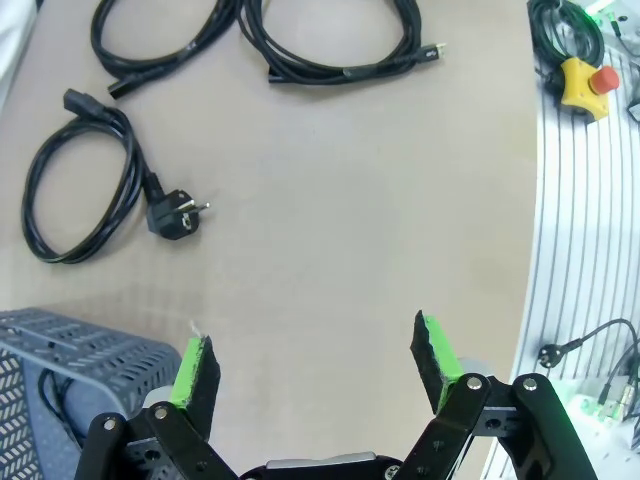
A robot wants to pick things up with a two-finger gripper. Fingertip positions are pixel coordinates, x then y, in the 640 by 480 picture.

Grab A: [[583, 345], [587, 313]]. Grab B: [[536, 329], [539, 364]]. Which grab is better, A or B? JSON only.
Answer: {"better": "A", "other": "off_balance"}

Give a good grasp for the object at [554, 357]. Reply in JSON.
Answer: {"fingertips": [[569, 321], [577, 352]]}

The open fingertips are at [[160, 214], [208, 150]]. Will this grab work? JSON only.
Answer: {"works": false, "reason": "finger_hits_object"}

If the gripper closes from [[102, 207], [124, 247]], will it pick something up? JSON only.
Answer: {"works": true}

